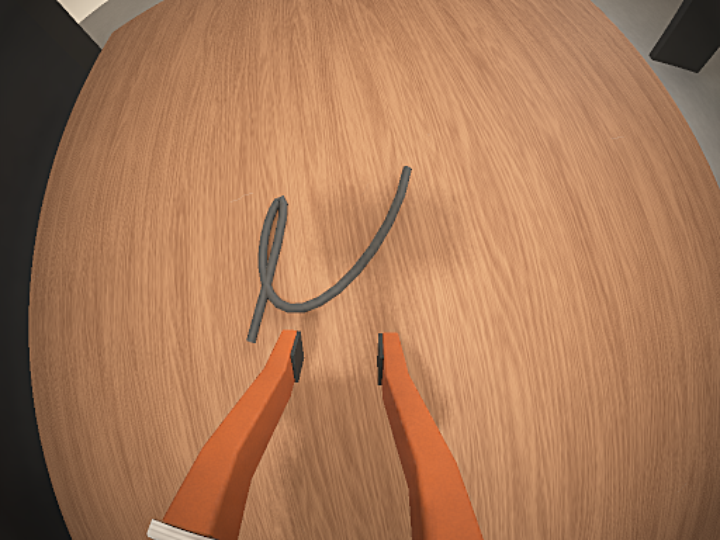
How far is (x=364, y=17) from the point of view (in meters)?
0.24

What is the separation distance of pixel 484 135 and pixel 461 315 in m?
0.13

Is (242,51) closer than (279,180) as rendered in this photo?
No

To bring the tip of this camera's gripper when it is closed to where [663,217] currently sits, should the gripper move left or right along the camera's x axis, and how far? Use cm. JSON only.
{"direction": "right", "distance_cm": 25.2}

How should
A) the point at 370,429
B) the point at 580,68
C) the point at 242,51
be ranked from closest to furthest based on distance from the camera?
the point at 370,429 → the point at 580,68 → the point at 242,51

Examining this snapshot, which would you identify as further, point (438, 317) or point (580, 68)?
point (580, 68)

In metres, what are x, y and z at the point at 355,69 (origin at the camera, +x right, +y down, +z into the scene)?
(-0.004, -0.166, 0.223)

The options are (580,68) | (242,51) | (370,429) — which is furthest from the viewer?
(242,51)

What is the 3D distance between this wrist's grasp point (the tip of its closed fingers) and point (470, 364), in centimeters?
8.1

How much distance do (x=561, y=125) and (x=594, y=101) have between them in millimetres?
60

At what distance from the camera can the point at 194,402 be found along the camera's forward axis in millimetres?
178

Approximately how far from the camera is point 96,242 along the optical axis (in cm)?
22.0

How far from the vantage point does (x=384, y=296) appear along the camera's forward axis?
0.590ft

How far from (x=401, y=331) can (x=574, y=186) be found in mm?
159

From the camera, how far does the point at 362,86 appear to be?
217mm

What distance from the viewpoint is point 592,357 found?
155 mm

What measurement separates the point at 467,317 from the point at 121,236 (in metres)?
0.28

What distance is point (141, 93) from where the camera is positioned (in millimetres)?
262

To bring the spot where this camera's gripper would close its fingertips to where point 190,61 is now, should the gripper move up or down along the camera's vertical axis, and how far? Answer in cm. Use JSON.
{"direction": "up", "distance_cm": 26.8}

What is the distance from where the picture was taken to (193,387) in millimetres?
180

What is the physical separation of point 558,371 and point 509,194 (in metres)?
0.12

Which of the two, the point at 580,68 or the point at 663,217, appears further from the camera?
the point at 580,68

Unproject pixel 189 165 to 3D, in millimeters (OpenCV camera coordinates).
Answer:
(-140, -86, 221)

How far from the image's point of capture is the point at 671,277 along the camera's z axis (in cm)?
15.5

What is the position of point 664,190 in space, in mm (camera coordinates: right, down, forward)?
(257, -67, 169)

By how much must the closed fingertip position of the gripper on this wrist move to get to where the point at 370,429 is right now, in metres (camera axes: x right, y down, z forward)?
(0.015, 0.058, 0.030)

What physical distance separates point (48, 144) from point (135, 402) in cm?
54.9
